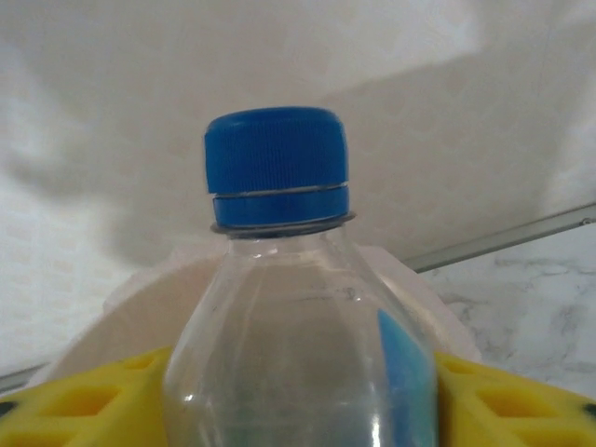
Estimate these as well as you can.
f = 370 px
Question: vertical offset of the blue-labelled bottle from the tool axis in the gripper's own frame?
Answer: 0.022 m up

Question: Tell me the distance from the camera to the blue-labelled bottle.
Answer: approximately 0.067 m

